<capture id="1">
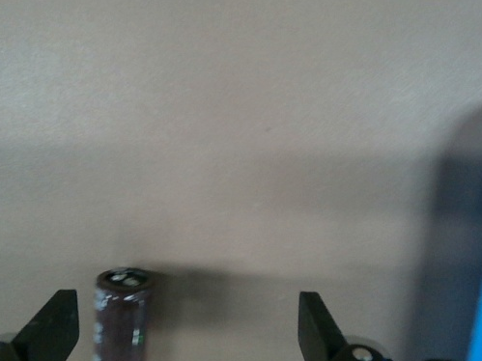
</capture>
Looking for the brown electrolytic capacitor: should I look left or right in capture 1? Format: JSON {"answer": "left"}
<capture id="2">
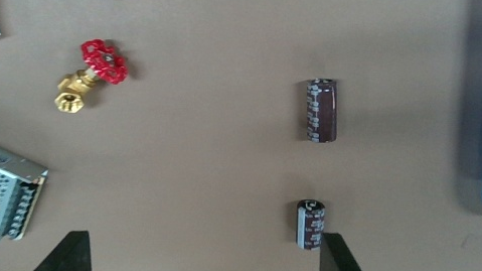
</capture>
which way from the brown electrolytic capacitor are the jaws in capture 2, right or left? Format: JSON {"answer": "left"}
